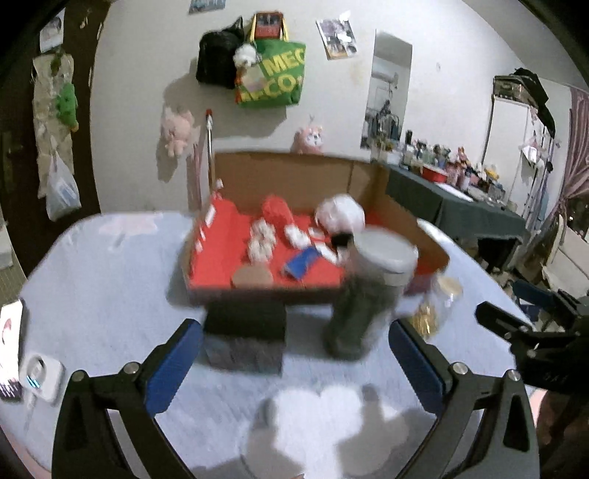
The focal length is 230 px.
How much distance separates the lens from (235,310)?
0.177 meters

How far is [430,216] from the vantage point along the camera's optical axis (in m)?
0.857

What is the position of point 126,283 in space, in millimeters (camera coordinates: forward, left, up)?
(258, 242, -40)

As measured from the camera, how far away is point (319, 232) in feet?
1.411

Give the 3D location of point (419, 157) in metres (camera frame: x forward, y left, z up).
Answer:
(1.084, -0.723, 0.573)

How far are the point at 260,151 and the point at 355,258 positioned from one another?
327mm

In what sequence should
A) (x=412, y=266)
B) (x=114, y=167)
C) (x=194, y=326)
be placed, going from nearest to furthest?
(x=194, y=326), (x=412, y=266), (x=114, y=167)

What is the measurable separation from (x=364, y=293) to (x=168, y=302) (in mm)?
230

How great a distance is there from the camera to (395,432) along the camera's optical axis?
145 mm

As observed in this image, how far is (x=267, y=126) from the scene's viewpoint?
111.1cm

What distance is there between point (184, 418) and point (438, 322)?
0.935ft

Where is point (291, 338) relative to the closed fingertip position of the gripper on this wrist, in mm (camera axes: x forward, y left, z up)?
(103, 4, -54)

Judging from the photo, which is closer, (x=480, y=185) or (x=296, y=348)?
(x=296, y=348)

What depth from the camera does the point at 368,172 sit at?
45.1 centimetres

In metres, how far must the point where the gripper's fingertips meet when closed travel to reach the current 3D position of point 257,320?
0.054

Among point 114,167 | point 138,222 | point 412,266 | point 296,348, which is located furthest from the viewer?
point 114,167

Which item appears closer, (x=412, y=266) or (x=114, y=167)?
(x=412, y=266)

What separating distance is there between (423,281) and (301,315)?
0.180 meters

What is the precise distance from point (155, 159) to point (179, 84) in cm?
46.8

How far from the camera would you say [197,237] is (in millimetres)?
291

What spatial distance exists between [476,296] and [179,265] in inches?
20.17

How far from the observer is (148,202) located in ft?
3.955

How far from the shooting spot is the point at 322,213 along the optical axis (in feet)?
1.387

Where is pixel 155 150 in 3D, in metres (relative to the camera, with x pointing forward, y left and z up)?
(1.037, 0.822, 0.620)

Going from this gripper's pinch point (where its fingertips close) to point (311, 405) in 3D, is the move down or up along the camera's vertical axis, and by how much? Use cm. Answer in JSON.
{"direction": "down", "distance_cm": 10.0}

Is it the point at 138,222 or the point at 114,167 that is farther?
the point at 114,167

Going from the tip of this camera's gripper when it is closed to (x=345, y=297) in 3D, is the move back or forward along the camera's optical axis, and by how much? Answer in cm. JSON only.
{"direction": "forward", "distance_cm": 5.5}
